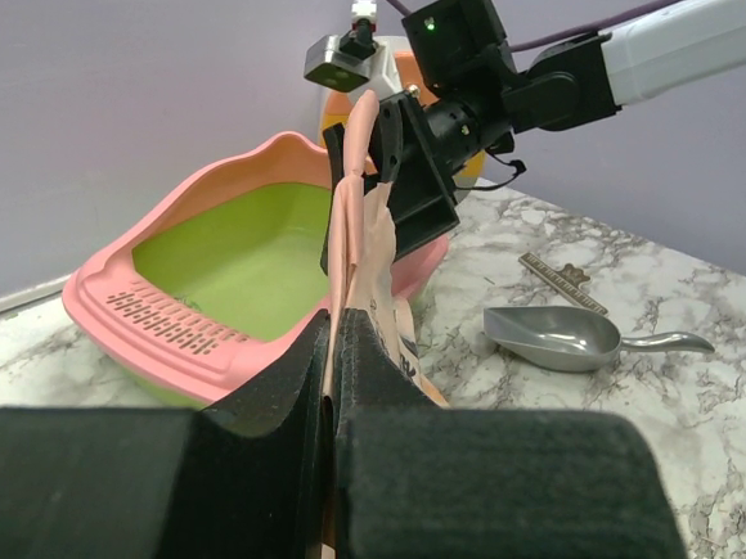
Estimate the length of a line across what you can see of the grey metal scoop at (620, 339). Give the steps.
Real span ≈ 21.0 cm
Edges: (493, 339), (705, 339)
Apparent span = 705 - 493 = 212 px
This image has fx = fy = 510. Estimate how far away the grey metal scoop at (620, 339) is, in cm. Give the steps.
Depth = focal length × real span / apparent span = 510 × 21.0 / 212 = 50.5 cm
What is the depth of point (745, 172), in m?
0.699
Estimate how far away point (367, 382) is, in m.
0.089
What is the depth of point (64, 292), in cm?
44.6
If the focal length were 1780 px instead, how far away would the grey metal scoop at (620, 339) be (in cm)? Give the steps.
Depth = focal length × real span / apparent span = 1780 × 21.0 / 212 = 176.3 cm
